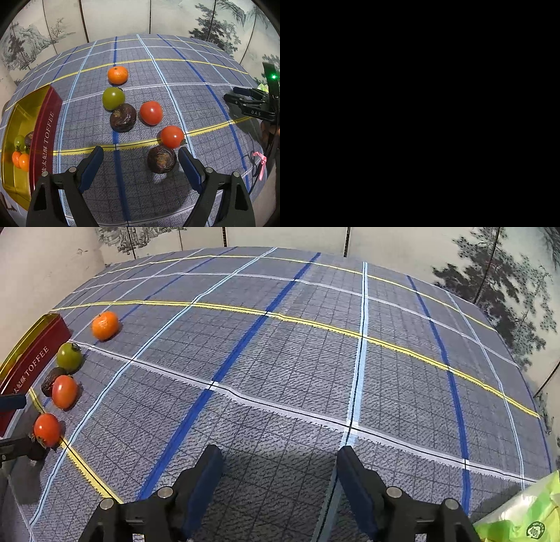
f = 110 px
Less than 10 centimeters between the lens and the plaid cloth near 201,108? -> Nope
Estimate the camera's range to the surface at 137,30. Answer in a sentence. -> Its depth is about 62.2 centimeters.
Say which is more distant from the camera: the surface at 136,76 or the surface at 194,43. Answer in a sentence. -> I'd go with the surface at 194,43.
